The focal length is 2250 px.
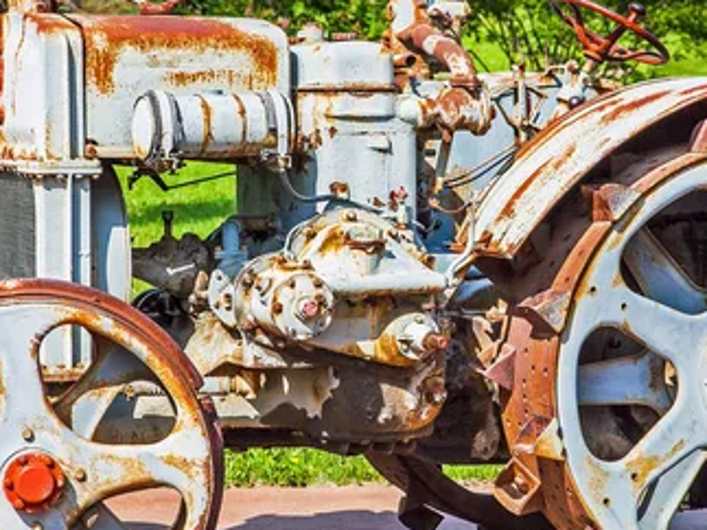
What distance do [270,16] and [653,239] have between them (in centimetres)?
1233

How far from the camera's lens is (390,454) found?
23.7 ft

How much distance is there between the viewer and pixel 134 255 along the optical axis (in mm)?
6759

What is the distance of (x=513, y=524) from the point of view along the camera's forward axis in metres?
7.60

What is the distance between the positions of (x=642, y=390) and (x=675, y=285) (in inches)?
13.1

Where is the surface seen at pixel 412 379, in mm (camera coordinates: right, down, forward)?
(164, 320, 6271)

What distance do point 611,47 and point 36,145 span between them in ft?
6.26

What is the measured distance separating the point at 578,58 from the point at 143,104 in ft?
42.2

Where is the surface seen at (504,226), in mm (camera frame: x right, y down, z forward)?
(409, -104, 6105)

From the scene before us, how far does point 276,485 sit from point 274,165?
281cm

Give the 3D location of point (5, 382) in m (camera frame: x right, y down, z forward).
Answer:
(-0.89, 0.30, 5.76)

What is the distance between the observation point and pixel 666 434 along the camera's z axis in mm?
6136

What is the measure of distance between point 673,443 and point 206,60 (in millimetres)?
1705

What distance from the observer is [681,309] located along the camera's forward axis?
6.47m

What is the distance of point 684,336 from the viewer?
6179 mm

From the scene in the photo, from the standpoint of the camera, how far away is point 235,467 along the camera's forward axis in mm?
9270

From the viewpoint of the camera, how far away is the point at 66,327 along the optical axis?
20.9 feet

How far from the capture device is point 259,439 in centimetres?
655
